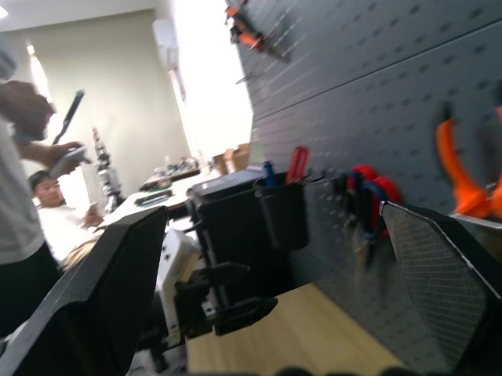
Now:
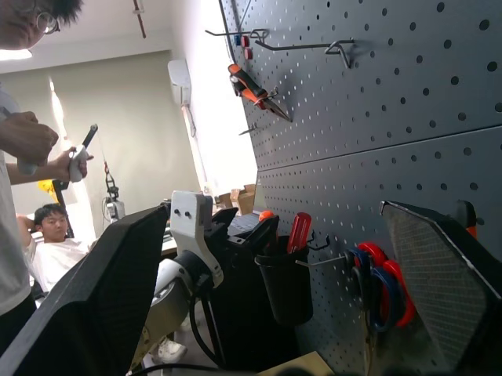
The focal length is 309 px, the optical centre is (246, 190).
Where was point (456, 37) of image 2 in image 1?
out of view
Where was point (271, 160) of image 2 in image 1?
[267, 106]
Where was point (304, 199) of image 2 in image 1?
[301, 138]
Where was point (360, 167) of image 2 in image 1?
[355, 93]
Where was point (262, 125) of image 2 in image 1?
[258, 72]
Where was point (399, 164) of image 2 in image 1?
[391, 83]
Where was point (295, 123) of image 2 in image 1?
[292, 63]
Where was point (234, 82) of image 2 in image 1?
[230, 28]
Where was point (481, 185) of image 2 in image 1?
[461, 86]
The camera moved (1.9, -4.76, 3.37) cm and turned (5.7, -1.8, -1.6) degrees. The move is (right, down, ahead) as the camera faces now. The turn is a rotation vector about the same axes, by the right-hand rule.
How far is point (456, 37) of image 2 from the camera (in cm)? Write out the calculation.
In image 1: out of view, so can't triangulate
Depth: about 18.5 cm
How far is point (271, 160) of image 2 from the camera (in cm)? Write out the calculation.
In image 1: (267, 106)
Lens distortion: small
With the camera's turn undone = (267, 106) rotated by (-5.7, 1.8, 1.6) degrees = (278, 139)
Parallax in y = 139 - 160 = -21 px
Pixels from centre = 139 - 190 = -51 px
Depth = (focal length * move down - pixels from centre * move ahead) / parallax = (309 * (-4.76) - (-51) * 3.37) / (-21) = (-1470.84 - (-171.87)) / (-21) = -1298.97 / (-21) = 61.9 cm
